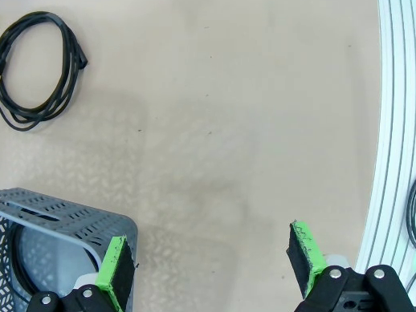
* **estimated 3D distance, the point at (368, 13) to the point at (391, 302):** 14.6 in
* **farther from lens, the point at (391, 302) or the point at (16, 174):** the point at (16, 174)
* **depth difference (the point at (94, 130) farther than the point at (97, 228)):** 2.8 in
* **3D dist the point at (353, 90) to the point at (38, 193):** 16.7 in
* **estimated depth of the point at (38, 193):** 13.4 in
* **the point at (353, 90) camera depth:** 12.5 in
